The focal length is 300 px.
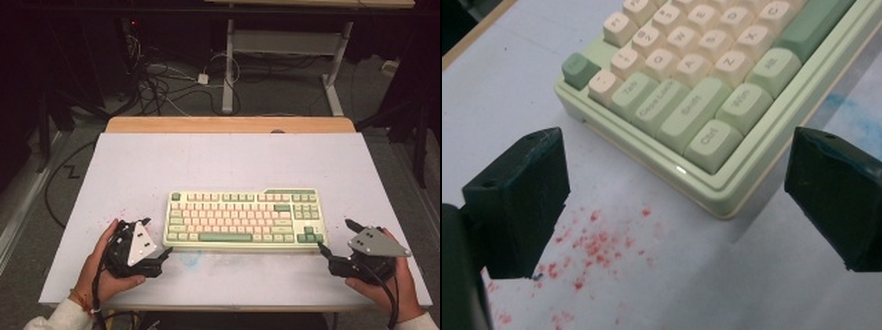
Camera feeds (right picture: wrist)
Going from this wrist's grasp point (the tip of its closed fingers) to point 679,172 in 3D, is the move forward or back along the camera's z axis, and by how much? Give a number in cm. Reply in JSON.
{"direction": "forward", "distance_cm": 3.0}

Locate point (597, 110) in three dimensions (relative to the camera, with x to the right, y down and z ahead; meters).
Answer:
(-0.036, -0.031, 0.170)

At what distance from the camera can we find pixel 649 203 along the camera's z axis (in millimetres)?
160

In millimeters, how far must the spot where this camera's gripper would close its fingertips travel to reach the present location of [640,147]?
46

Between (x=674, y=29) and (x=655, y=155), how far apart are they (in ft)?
0.26

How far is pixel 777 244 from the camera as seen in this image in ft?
0.42

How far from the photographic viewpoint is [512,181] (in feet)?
0.23

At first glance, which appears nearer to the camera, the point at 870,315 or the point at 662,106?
the point at 870,315

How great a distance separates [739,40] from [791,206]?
86 millimetres

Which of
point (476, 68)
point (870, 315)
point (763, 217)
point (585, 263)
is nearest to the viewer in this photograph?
point (870, 315)

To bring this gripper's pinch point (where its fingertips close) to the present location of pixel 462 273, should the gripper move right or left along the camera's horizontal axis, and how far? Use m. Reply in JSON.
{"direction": "left", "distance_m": 0.041}

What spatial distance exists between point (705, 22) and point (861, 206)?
13.3 cm

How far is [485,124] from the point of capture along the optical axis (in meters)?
0.26

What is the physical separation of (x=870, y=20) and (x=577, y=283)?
0.20 meters

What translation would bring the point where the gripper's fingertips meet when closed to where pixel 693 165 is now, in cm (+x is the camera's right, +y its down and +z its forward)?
(0.9, 0.5, 2.7)

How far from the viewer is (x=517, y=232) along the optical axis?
0.239 ft

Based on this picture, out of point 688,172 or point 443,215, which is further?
point 688,172

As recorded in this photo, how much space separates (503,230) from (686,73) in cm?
11.5

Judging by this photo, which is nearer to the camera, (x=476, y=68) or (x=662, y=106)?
(x=662, y=106)

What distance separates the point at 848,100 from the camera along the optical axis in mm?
147

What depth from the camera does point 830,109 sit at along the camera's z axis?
148 mm

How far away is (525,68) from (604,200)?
0.18 m

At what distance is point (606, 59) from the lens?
189mm

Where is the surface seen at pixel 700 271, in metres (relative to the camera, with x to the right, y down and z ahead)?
(0.017, 0.048, 0.134)

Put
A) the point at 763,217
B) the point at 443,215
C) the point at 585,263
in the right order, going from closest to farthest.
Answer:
the point at 443,215
the point at 763,217
the point at 585,263

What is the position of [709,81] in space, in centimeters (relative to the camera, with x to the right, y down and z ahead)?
(2.3, -4.1, 14.6)

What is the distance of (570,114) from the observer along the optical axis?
0.22 meters
